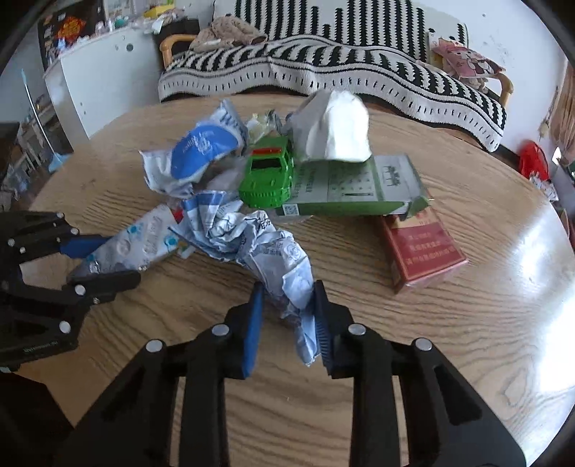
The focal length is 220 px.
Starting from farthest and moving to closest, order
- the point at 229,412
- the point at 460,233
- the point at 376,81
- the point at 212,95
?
1. the point at 212,95
2. the point at 376,81
3. the point at 460,233
4. the point at 229,412

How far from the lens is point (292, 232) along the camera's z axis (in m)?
0.17

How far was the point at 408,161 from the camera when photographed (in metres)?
0.14

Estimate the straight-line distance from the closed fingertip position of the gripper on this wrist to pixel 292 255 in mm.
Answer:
29

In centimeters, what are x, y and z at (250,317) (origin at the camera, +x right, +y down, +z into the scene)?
(-1.6, 3.5, 8.8)

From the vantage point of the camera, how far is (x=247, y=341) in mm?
75

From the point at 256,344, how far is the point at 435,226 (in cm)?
14.6

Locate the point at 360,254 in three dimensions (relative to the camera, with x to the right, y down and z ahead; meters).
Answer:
(0.053, 0.014, 0.156)

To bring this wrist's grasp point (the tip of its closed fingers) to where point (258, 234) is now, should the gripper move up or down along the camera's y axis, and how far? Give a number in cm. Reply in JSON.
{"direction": "up", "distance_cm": 3.7}

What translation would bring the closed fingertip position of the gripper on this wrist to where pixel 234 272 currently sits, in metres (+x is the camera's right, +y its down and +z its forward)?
(-0.039, -0.010, 0.021)

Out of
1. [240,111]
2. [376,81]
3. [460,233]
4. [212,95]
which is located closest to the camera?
[460,233]

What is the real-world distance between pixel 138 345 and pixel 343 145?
0.663 ft

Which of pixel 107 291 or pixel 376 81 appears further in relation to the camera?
pixel 376 81

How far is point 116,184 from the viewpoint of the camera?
22.1 centimetres

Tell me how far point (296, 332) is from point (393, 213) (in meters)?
0.10

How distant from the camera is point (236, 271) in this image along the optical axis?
5.94 inches

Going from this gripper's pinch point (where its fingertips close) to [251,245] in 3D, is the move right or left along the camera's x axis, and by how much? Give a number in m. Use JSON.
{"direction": "left", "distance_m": 0.020}

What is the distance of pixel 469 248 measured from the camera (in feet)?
0.51

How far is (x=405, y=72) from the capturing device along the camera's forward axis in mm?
558

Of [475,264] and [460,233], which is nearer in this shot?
[475,264]

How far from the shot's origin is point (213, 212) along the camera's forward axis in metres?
0.11

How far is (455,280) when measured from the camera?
0.14m

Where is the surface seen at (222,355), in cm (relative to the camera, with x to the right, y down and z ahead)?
(-2.3, 4.3, 6.8)

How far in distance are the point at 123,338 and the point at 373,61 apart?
37.84 inches

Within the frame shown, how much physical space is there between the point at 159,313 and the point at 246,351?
9.7 cm

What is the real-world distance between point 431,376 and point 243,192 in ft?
0.46

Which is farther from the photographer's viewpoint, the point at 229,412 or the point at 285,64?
the point at 285,64
